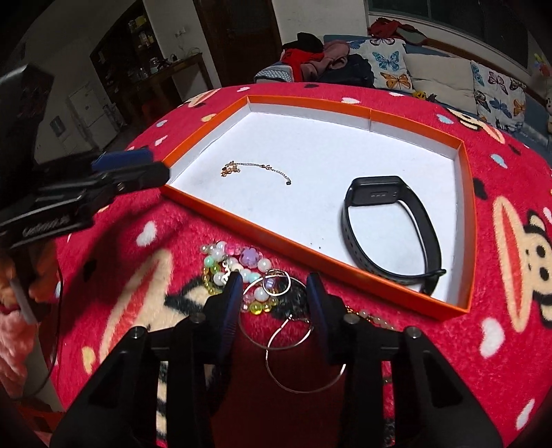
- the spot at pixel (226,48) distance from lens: 66.5 inches
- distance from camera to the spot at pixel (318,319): 3.4 inches
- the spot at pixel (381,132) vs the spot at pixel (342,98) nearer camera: The spot at pixel (381,132)
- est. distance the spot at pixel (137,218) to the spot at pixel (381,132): 11.9 inches
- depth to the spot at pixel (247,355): 4.4 inches
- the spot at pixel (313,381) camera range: 3.8 inches
